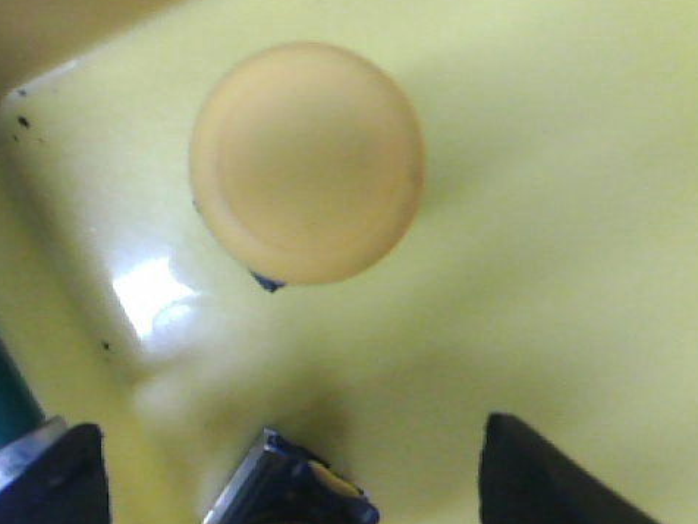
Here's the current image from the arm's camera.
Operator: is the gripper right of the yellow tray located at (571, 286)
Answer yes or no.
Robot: No.
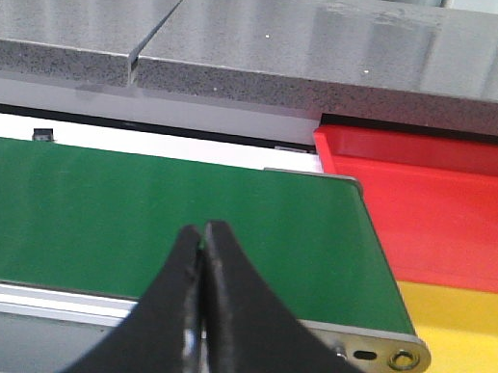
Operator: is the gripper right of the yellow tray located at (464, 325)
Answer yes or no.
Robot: No.
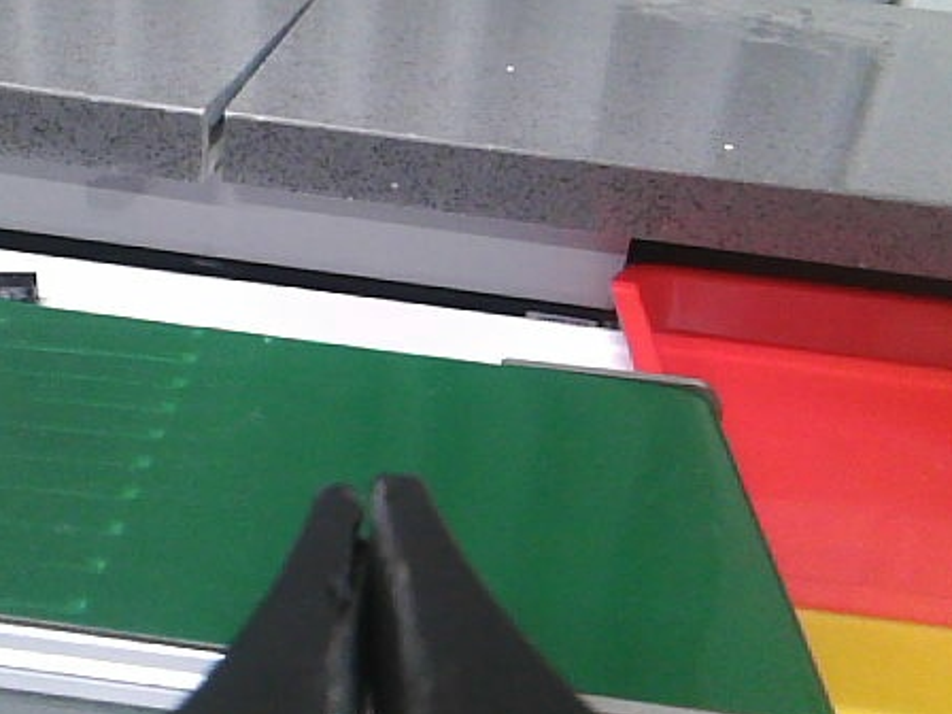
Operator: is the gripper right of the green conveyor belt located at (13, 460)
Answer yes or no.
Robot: Yes.
